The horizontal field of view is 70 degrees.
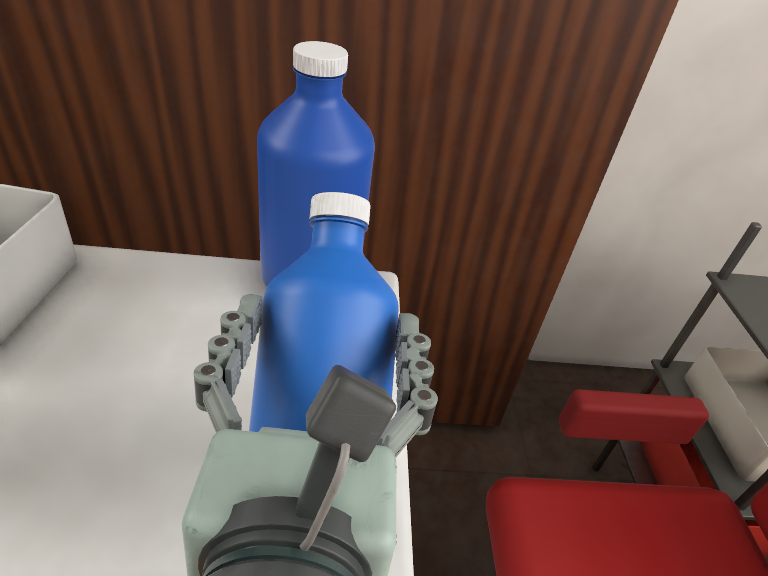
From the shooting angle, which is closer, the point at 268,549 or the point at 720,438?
the point at 268,549

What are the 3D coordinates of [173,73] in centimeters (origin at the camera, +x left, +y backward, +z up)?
(35.6, -93.2, 36.3)

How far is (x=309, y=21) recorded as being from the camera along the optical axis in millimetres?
882

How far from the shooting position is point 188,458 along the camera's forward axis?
1.554 ft

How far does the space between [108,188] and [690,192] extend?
137.8cm

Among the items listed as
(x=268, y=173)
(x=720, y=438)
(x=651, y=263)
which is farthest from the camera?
(x=651, y=263)

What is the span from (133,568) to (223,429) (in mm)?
215

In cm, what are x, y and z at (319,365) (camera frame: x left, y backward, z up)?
(3.9, -33.3, -4.7)

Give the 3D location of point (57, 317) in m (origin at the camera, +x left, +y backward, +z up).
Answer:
(0.343, -0.579, -0.031)

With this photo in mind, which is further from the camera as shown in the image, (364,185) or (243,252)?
(243,252)

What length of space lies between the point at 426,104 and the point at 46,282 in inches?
26.04

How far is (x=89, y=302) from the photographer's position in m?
0.601

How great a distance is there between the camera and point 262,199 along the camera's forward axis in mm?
574

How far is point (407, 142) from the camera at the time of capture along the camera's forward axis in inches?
40.08

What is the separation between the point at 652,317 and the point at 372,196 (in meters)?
1.095

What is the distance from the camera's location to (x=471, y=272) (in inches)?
47.96

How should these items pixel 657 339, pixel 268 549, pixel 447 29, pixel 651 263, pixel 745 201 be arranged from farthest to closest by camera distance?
pixel 657 339, pixel 651 263, pixel 745 201, pixel 447 29, pixel 268 549

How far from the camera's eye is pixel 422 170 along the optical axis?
1055mm

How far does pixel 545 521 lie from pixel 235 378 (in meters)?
0.715

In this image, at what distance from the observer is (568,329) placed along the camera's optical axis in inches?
68.63

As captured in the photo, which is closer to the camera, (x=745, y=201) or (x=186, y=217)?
(x=186, y=217)

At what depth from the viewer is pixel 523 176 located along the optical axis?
3.499ft

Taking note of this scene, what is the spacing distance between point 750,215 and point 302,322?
1.551 meters
